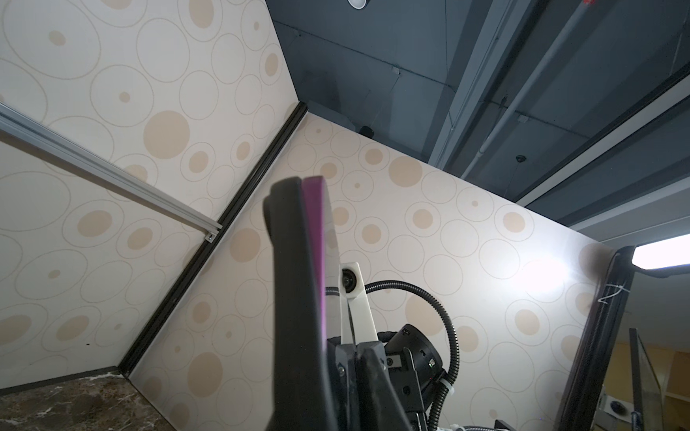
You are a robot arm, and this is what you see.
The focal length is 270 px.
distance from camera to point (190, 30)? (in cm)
I'd estimate 52.0 centimetres.
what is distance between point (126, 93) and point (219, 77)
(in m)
Looks like 0.209 metres.
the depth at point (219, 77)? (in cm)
I'd estimate 62.5 centimetres.
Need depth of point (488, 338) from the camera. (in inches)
Around 27.5 inches.
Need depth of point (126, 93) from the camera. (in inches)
18.5 inches.
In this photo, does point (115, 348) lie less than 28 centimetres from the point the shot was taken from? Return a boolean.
False
